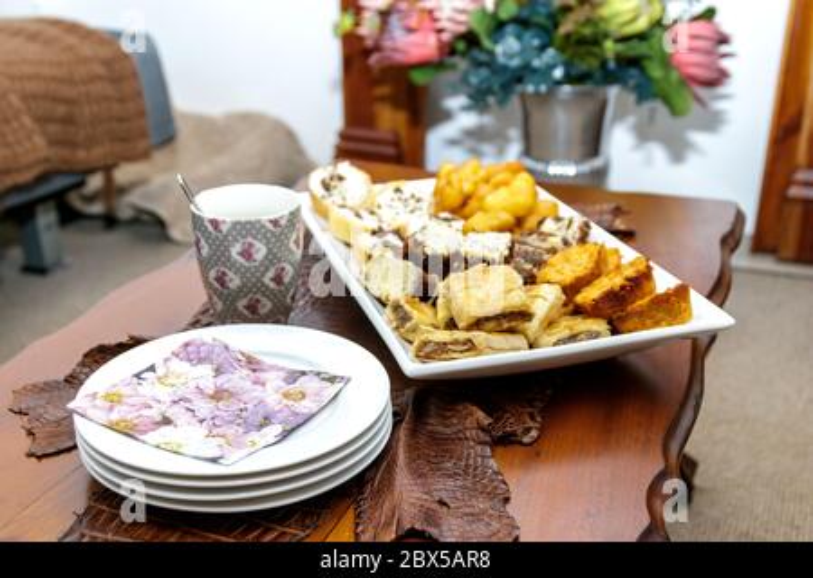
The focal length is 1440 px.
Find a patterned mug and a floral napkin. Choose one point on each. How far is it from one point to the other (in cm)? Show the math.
Patterned mug: at (248, 251), depth ≈ 106.3 cm
Floral napkin: at (210, 401), depth ≈ 95.7 cm
Difference in the image plane ≈ 10.4 cm
Depth difference = 106.3 - 95.7 = 10.6 cm
Straight-line distance = sqrt(difference in the image plane^2 + depth difference^2) = sqrt(10.4^2 + 10.6^2) = 14.8 cm
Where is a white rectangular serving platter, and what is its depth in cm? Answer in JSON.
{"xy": [523, 356], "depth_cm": 99.1}
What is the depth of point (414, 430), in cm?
97.8
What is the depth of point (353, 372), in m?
0.992
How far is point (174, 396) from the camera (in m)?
0.960
